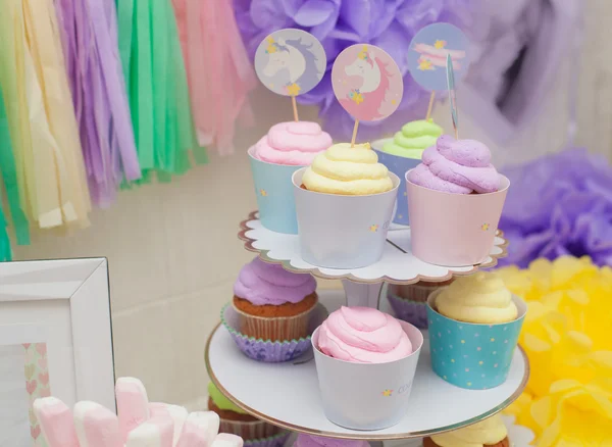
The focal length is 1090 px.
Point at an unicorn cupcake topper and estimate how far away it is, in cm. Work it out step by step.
Position in the image: (366, 84)
Edges: (357, 45), (376, 120)
Apparent span = √((376 − 357)² + (120 − 45)²) = 77 px
Physical span ≈ 5.5 cm
Distance = focal length × physical span / apparent span = 1090 × 5.5 / 77 = 77.9 cm
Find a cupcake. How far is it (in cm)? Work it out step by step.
Position in the image: (455, 203)
Edges: (449, 265), (460, 140)
Apparent span = √((460 − 449)² + (265 − 140)²) = 125 px
Physical span ≈ 9.0 cm
Distance = focal length × physical span / apparent span = 1090 × 9.0 / 125 = 78.5 cm
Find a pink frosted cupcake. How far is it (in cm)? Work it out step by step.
Position in the image: (365, 366)
Edges: (364, 307), (366, 429)
Apparent span = √((366 − 364)² + (429 − 307)²) = 122 px
Physical span ≈ 8.6 cm
Distance = focal length × physical span / apparent span = 1090 × 8.6 / 122 = 76.8 cm
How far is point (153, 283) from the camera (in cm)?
102.4
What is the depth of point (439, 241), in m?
0.789
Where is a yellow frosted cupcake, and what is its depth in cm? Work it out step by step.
Position in the image: (344, 206)
Edges: (335, 267), (355, 145)
Apparent span = √((355 − 335)² + (267 − 145)²) = 124 px
Physical span ≈ 8.9 cm
Distance = focal length × physical span / apparent span = 1090 × 8.9 / 124 = 78.2 cm
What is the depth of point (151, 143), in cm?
90.5
